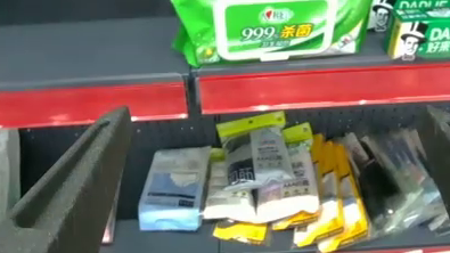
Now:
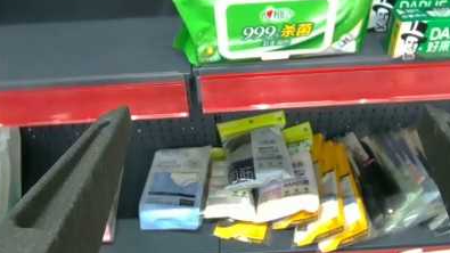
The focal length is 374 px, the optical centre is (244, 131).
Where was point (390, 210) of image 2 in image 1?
[390, 210]
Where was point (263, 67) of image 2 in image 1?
[263, 68]
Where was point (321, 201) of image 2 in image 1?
[321, 201]
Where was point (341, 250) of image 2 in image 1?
[341, 250]
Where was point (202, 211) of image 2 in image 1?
[201, 212]
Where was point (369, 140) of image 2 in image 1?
[369, 140]
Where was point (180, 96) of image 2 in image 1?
[179, 97]
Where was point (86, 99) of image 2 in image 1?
[84, 101]
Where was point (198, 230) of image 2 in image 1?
[198, 231]
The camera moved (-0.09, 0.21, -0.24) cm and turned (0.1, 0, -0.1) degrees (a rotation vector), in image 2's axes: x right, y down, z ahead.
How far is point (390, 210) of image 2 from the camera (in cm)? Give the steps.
Match in image 1: (390, 210)
Lens distortion: small
With the camera's turn undone = (390, 210) rotated by (-0.1, 0, 0.1) degrees = (390, 211)
Parallax in y = 211 - 210 = 1 px, too small to triangulate
Depth ≈ 77.5 cm
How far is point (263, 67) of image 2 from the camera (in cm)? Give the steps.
Match in image 1: (263, 68)
Lens distortion: small
With the camera's turn undone = (263, 68) rotated by (-0.1, 0, 0.1) degrees = (263, 69)
Parallax in y = 69 - 67 = 2 px, too small to triangulate
Depth ≈ 40.1 cm
